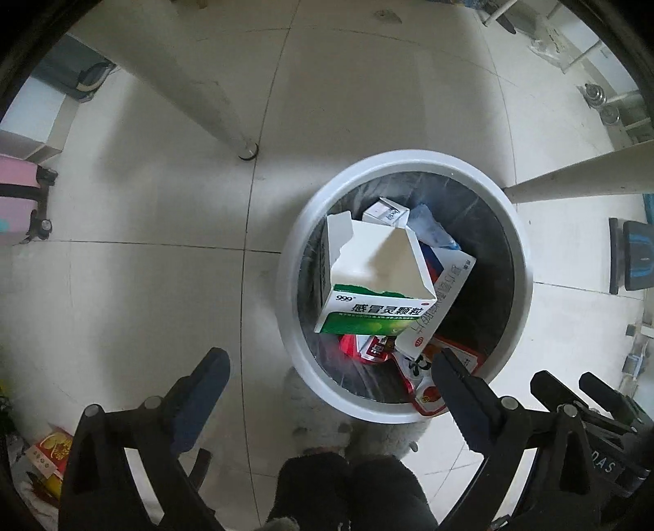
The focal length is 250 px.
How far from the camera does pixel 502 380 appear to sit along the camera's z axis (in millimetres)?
514

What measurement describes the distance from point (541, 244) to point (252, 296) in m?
0.729

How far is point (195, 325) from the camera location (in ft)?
1.589

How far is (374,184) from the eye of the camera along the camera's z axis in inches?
10.02

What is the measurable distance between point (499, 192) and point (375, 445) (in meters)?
0.562

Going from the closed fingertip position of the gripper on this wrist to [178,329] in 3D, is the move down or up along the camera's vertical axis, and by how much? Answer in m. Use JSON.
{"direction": "down", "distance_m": 0.082}

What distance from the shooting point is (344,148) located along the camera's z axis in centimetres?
46.3

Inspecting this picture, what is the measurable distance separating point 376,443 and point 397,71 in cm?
88.5

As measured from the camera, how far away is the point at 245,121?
448mm

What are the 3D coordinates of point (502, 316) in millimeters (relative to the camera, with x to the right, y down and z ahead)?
(175, 39, 213)

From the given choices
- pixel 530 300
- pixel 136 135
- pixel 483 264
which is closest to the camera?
pixel 530 300

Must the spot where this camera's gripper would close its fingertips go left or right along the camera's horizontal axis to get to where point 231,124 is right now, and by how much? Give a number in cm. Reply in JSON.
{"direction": "left", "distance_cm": 14.6}

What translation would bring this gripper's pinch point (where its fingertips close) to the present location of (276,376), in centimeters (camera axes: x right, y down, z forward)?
(-11.7, 17.4, 36.8)

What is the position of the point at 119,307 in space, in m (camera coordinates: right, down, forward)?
(-0.540, 0.076, 0.471)

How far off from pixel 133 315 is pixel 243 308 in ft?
1.024

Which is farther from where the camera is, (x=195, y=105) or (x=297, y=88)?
(x=297, y=88)

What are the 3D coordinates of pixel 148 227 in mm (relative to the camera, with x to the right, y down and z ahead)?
(-424, -116, 461)

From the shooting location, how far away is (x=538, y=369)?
0.523 m

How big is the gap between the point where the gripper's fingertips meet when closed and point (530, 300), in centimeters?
19.5

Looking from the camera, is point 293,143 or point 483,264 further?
point 293,143

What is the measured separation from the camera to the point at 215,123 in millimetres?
269

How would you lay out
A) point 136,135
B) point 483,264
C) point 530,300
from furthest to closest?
point 136,135
point 483,264
point 530,300

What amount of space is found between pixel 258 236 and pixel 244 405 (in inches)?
15.03

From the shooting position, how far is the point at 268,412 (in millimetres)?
507

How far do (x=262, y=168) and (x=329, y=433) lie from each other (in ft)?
1.972

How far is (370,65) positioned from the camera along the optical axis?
0.439 m
